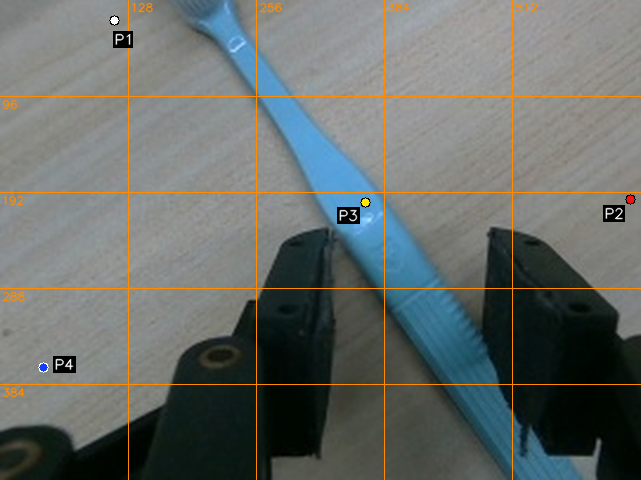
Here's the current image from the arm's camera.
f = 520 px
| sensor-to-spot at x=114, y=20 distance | 119 millimetres. |
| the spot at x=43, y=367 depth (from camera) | 115 millimetres. |
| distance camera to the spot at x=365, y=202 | 107 millimetres. |
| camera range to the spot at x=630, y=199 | 110 millimetres. |
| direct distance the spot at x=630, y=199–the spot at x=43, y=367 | 134 millimetres. |
